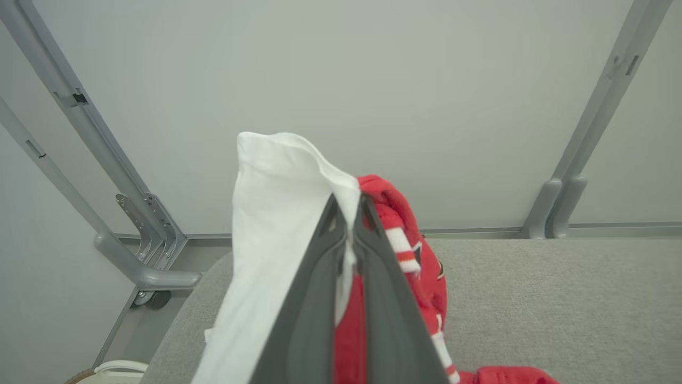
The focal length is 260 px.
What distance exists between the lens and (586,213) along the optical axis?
1.896ft

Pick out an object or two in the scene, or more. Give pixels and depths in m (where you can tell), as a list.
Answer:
- caster (161, 300): 0.576 m
- garment (421, 282)

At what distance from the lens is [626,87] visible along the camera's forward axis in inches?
15.79

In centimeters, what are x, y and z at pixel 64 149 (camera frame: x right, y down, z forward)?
(-54.5, -6.8, 48.6)

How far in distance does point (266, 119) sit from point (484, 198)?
1.587ft

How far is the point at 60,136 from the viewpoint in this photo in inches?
18.66

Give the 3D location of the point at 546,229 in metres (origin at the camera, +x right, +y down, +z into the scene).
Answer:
(0.495, 0.109, 0.614)

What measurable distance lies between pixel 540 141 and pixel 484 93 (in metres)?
0.160

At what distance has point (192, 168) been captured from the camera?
0.540m

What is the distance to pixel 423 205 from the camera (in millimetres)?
590

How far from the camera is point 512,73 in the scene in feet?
1.331

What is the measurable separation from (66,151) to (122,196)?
0.466 feet

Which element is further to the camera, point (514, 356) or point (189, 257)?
point (189, 257)

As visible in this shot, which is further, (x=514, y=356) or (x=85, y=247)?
(x=85, y=247)

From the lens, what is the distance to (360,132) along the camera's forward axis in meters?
0.475

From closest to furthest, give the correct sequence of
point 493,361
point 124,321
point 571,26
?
point 493,361, point 571,26, point 124,321

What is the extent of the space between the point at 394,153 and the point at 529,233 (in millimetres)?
413

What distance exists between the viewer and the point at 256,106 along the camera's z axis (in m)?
0.445
